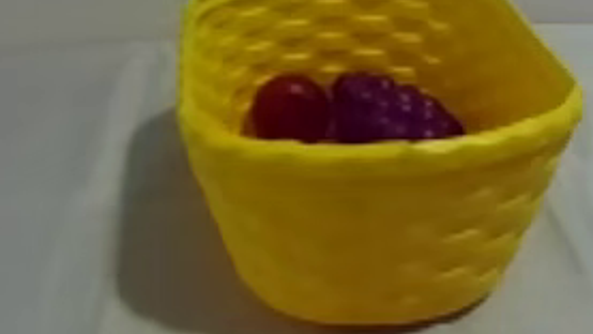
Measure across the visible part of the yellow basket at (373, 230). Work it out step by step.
True size ≈ 16.8 cm
Opposite edges: (185, 143), (566, 143)
Apparent size = 566 - 185 = 381 px
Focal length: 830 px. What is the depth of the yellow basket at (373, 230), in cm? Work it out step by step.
Distance = focal length · true size / apparent size = 830 · 16.8 / 381 = 36.6 cm
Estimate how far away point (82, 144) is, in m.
0.565
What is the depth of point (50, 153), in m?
0.559
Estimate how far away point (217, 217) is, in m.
0.388
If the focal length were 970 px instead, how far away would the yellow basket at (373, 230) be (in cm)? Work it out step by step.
Distance = focal length · true size / apparent size = 970 · 16.8 / 381 = 42.8 cm
